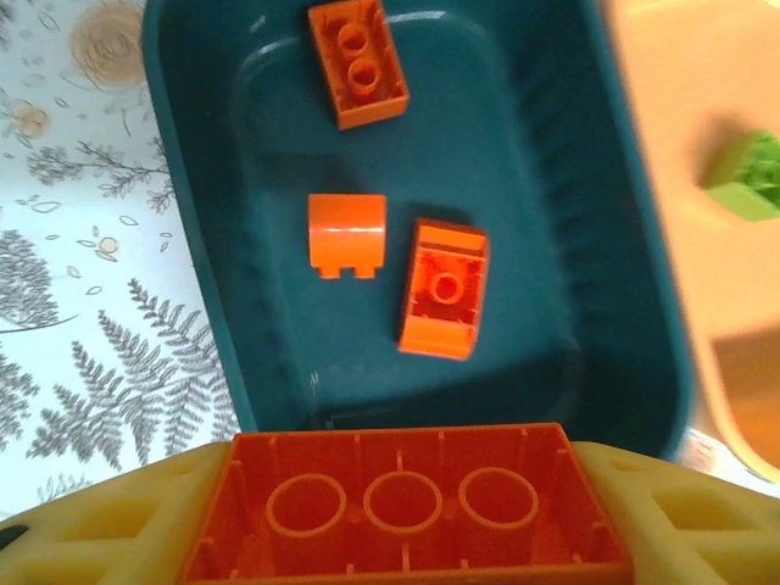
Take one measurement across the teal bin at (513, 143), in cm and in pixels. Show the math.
Real size ~ 16.9 cm
Edge pixels: (185, 228), (658, 228)
Size in pixels = 658 - 185 = 473 px
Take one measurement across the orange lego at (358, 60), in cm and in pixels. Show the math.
Real size ~ 3.3 cm
Edge pixels: (323, 70), (395, 50)
Size in pixels = sqrt((395 - 323)**2 + (70 - 50)**2) = 75 px
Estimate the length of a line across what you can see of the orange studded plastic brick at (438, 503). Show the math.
Real size ~ 6.2 cm
Edge pixels: (211, 503), (599, 503)
Size in pixels = 599 - 211 = 388 px
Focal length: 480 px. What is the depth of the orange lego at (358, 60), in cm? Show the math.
Distance from the camera = focal length * real size / size in pixels = 480 * 3.3 / 75 = 21.1 cm
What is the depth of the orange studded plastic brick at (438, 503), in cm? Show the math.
Distance from the camera = focal length * real size / size in pixels = 480 * 6.2 / 388 = 7.7 cm
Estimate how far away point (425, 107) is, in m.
0.229
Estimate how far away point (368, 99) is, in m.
0.211
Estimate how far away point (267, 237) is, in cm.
21.8
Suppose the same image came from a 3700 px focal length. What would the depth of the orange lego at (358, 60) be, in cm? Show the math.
Distance from the camera = focal length * real size / size in pixels = 3700 * 3.3 / 75 = 162.8 cm
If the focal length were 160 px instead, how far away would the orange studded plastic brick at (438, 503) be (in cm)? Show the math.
Distance from the camera = focal length * real size / size in pixels = 160 * 6.2 / 388 = 2.6 cm
